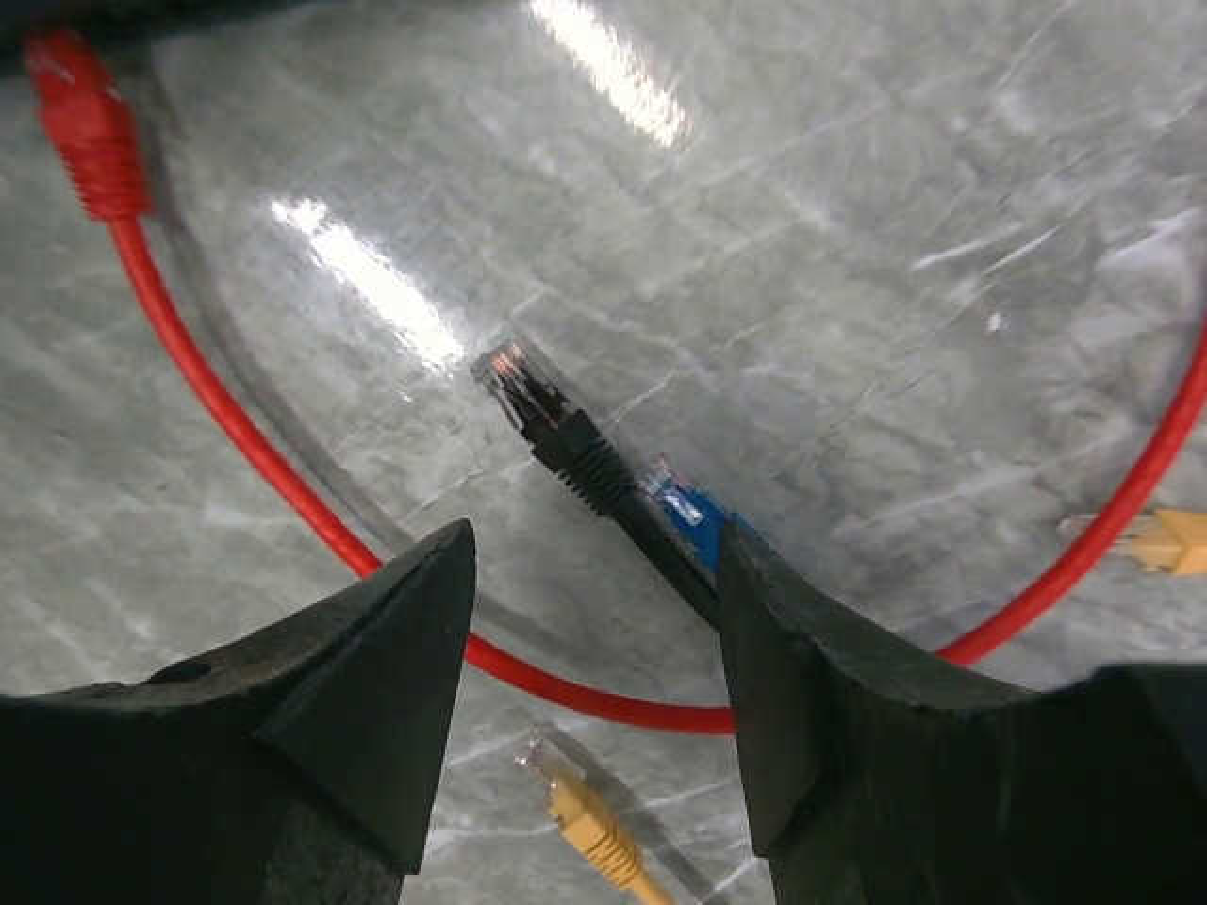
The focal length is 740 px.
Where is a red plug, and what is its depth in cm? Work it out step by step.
Location: (85, 117)
Edges: (53, 142), (127, 105)
Size in the image = √((127 − 53)² + (142 − 105)²) = 83 px
Actual size ≈ 1.5 cm
Depth = focal length × actual size / size in the image = 740 × 1.5 / 83 = 13.4 cm
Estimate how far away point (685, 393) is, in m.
0.169
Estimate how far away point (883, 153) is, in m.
0.155
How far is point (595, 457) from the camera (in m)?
0.163
